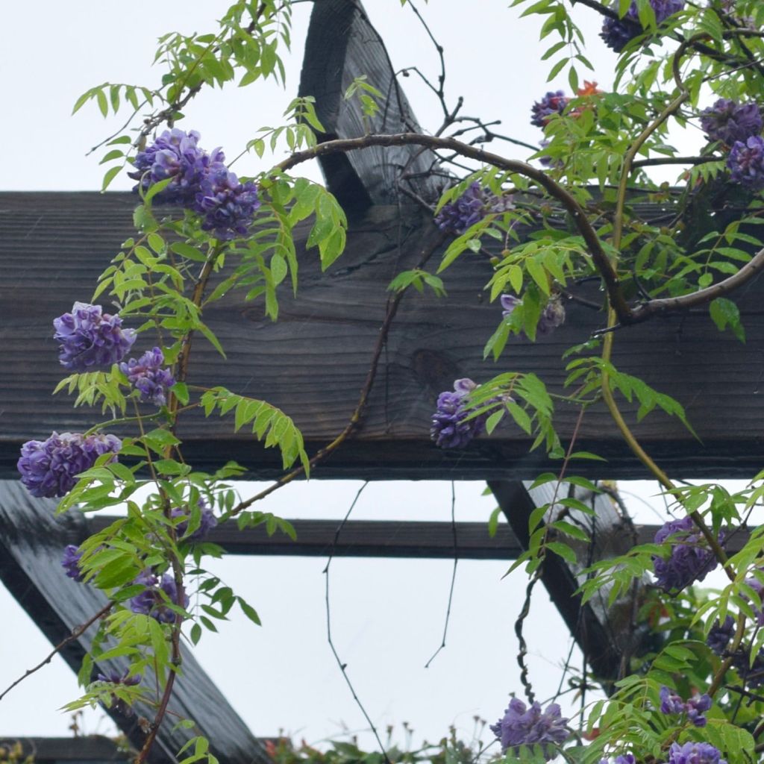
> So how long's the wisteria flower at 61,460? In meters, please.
0.103
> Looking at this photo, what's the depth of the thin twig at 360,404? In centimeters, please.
183.2
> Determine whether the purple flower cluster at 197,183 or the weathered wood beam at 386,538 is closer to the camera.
purple flower cluster
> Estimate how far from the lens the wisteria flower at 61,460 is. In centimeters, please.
169.0
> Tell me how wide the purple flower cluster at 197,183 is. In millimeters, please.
66
